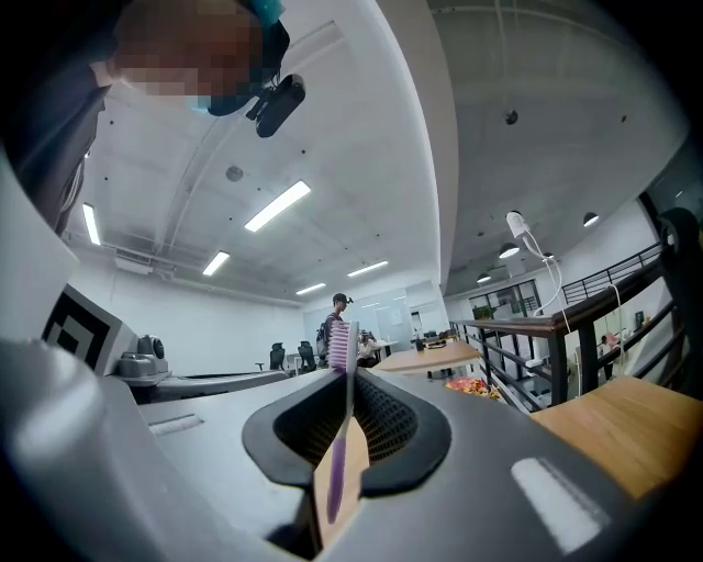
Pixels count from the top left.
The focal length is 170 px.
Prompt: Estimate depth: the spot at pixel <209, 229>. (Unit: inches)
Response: Close to 112.1 inches.

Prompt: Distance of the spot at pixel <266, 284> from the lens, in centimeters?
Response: Somewhere near 526.2 centimeters.

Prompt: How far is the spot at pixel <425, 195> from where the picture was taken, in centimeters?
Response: 311.1 centimeters, roughly.

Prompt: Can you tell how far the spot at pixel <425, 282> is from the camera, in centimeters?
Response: About 483.8 centimeters from the camera.

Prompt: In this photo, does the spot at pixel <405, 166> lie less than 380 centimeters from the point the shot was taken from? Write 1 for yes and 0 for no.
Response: 1

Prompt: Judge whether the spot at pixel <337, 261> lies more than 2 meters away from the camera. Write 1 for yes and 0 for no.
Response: 1

